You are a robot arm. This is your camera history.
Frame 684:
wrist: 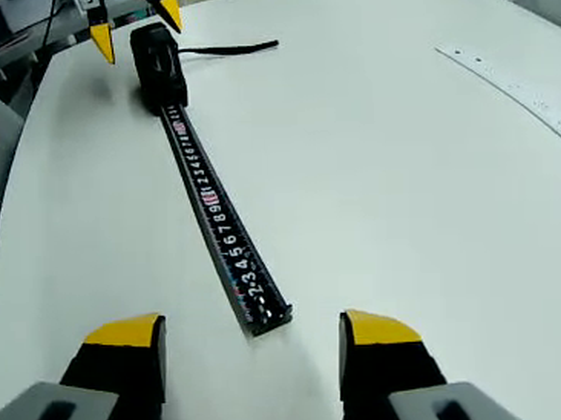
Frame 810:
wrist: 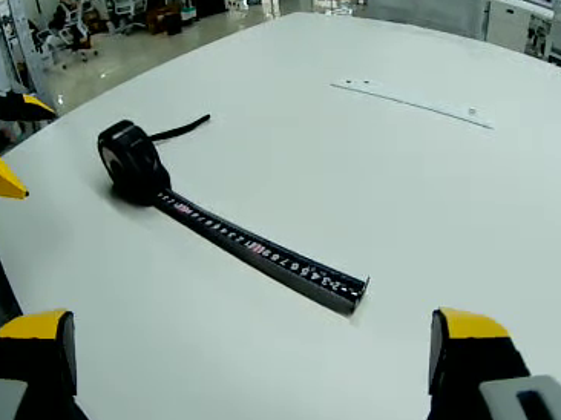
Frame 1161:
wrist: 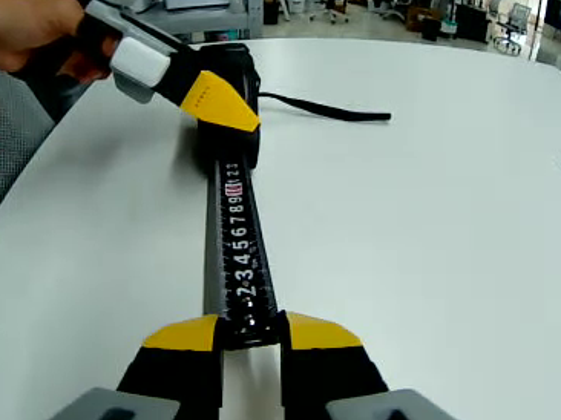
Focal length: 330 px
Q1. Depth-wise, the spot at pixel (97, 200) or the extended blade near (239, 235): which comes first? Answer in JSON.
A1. {"estimate": "extended blade near (239, 235)"}

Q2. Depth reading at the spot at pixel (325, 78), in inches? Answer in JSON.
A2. {"estimate_in": 15.4}

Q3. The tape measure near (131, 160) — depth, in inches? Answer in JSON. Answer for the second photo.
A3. {"estimate_in": 12.4}

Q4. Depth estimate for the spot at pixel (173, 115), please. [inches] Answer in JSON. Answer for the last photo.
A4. {"estimate_in": 12.3}

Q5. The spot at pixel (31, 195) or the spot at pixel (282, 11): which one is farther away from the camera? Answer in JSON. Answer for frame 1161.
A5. {"estimate": "spot at pixel (282, 11)"}

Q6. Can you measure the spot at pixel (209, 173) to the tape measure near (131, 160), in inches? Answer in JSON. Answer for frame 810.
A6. {"estimate_in": 3.9}

